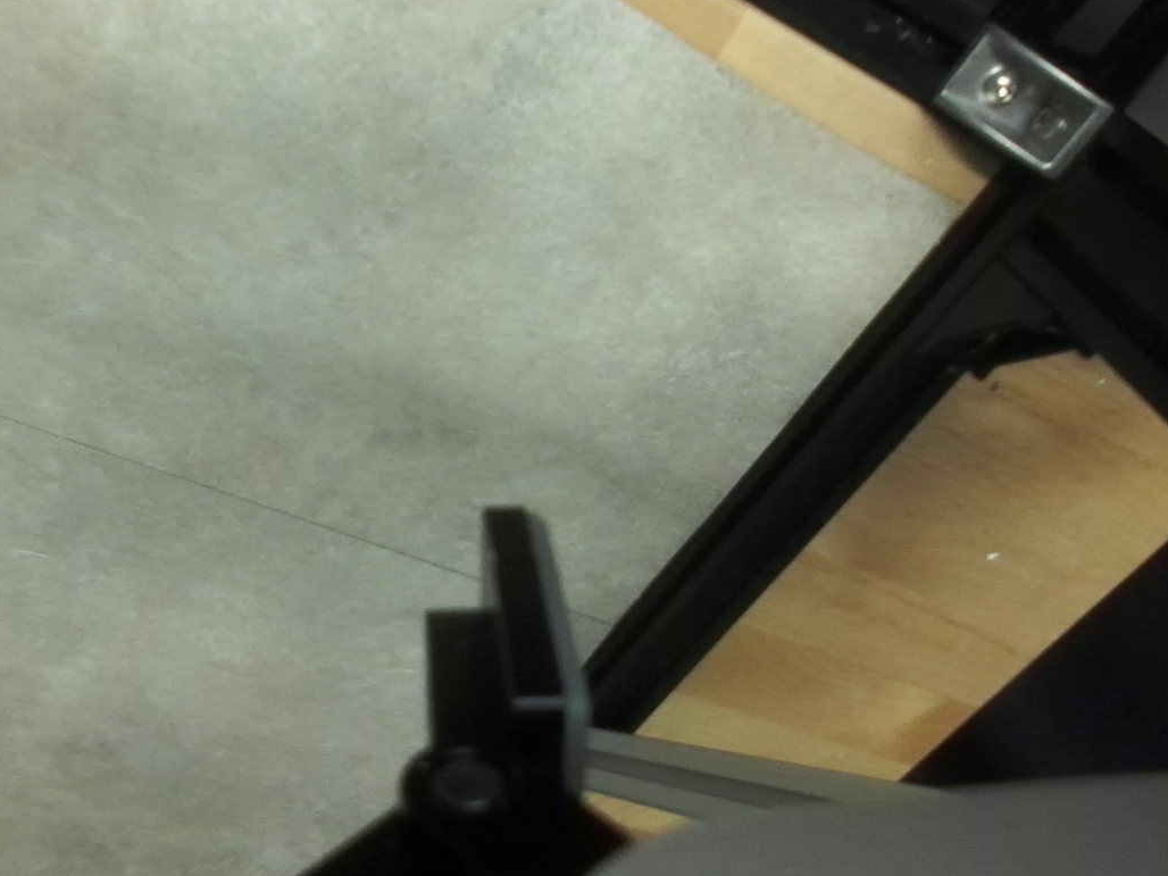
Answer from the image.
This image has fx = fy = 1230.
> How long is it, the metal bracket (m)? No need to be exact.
Around 0.04 m, longest side.
